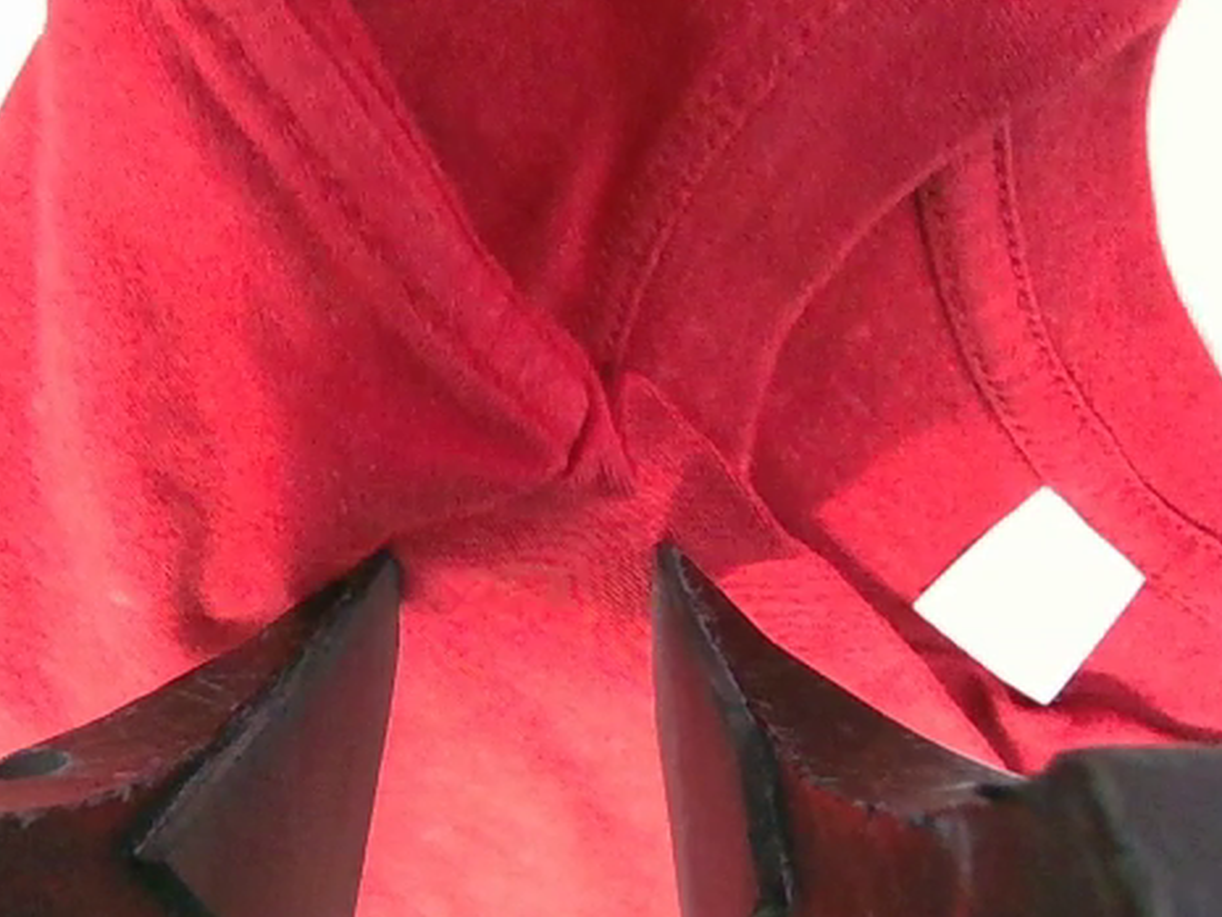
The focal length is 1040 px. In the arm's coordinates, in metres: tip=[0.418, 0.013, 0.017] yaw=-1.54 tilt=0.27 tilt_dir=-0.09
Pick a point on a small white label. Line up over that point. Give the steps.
Small white label: pixel (1028, 600)
Where the gripper would land: (520, 567)
Error right in the image ~ 0.076 m
Error up in the image ~ -0.006 m
Image right, in the arm's axes = (cos(yaw), sin(yaw)) = (cos(-1.54), sin(-1.54)) = (0.031, -1.000)
Image up, in the arm's axes = (-sin(yaw), cos(yaw)) = (1.000, 0.031)
Move = error right * image right + error up * image up = 0.076 * (0.031, -1.000) + (-0.006) * (1.000, 0.031) = (-0.004, -0.076) m
Target = tip + move = (0.418, 0.013) + (-0.004, -0.076) = (0.414, -0.063) m
Length of the move = sqrt((-0.004)**2 + (-0.076)**2) = 0.076 m
Lined up before the move (within 0.02 m)? 0.076 >= 0.02, so no
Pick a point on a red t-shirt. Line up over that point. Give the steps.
Red t-shirt: pixel (516, 206)
Where the gripper would land: (520, 567)
Error right in the image ~ 0.002 m
Error up in the image ~ 0.053 m
Image right, in the arm's axes = (cos(yaw), sin(yaw)) = (cos(-1.54), sin(-1.54)) = (0.031, -1.000)
Image up, in the arm's axes = (-sin(yaw), cos(yaw)) = (1.000, 0.031)
Move = error right * image right + error up * image up = 0.002 * (0.031, -1.000) + 0.053 * (1.000, 0.031) = (0.053, 0.000) m
Target = tip + move = (0.418, 0.013) + (0.053, 0.000) = (0.471, 0.013) m
Length of the move = sqrt(0.053**2 + 0.000**2) = 0.053 m
Lined up before the move (within 0.02 m)? 0.053 >= 0.02, so no
